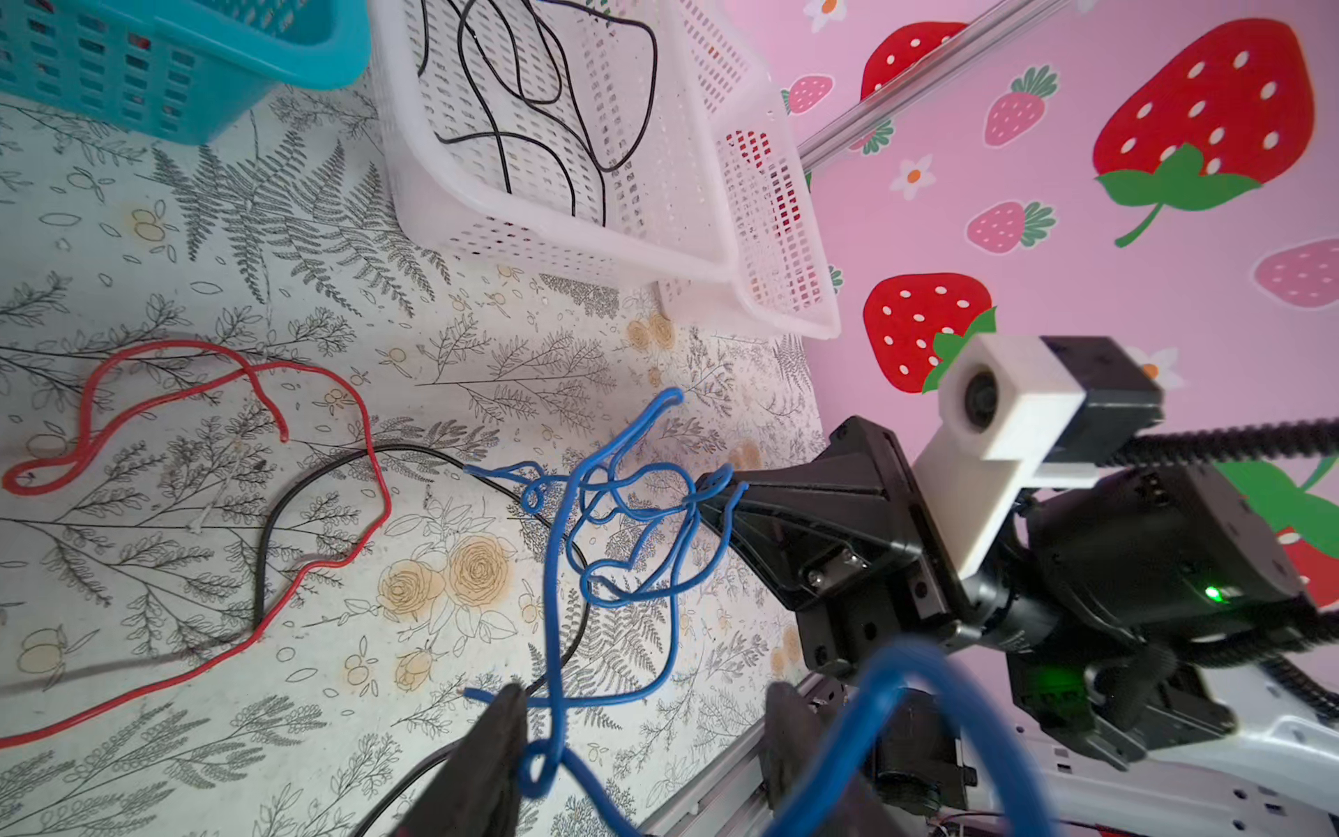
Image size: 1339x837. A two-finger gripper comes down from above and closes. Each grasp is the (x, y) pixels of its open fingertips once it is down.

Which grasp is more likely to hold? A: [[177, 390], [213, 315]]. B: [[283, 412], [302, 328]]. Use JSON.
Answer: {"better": "A", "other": "misses"}

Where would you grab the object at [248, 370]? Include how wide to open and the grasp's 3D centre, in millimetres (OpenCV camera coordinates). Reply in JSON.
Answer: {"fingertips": [[195, 382], [209, 319]], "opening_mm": 28, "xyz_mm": [-198, -37, 207]}

